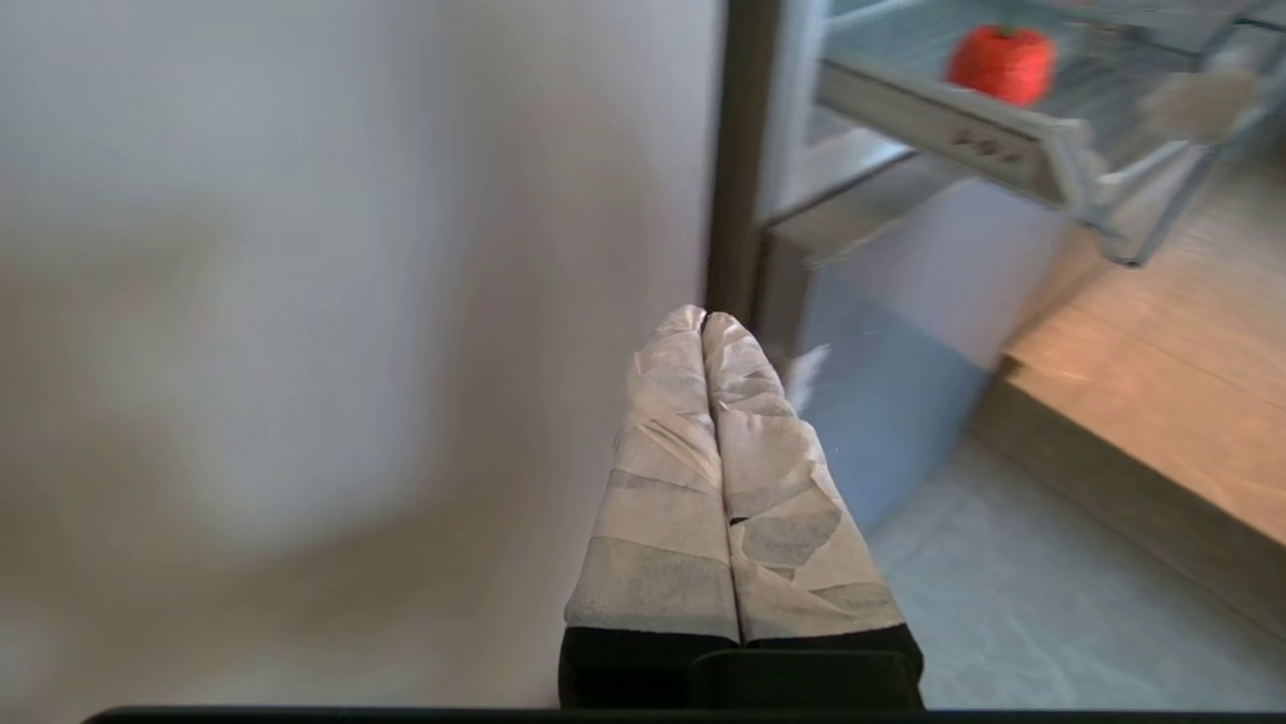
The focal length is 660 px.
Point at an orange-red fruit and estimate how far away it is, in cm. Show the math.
Location: (1002, 66)
Endpoints: (960, 45), (1050, 76)
Apparent span = √((1050 - 960)² + (76 - 45)²) = 95 px
Physical span ≈ 7.6 cm
Distance from the camera = focal length · physical span / apparent span = 660 · 7.6 / 95 = 52.8 cm
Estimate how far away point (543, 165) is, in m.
0.374
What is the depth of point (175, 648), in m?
0.393
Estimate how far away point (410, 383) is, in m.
0.400
